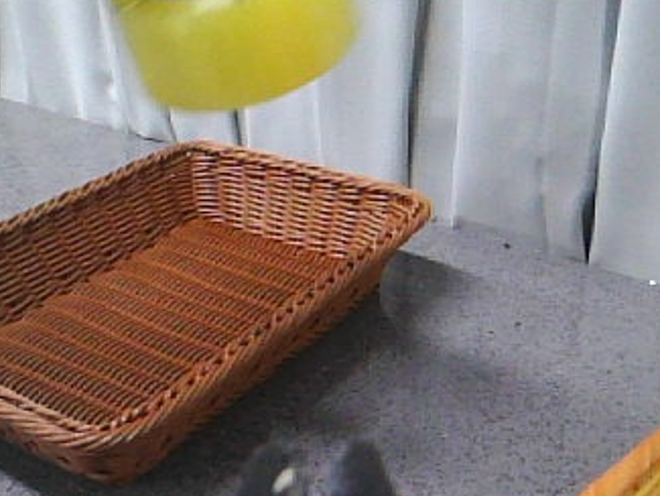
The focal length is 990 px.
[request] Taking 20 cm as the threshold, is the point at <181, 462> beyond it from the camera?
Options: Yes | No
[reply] Yes
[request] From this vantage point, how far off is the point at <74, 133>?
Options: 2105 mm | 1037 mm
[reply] 1037 mm
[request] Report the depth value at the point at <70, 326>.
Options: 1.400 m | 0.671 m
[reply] 0.671 m
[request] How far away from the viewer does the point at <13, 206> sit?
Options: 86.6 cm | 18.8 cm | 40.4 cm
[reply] 86.6 cm
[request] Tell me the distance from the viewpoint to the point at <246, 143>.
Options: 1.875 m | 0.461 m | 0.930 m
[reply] 0.930 m
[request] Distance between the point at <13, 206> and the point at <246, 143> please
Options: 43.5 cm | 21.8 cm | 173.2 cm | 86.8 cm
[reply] 21.8 cm
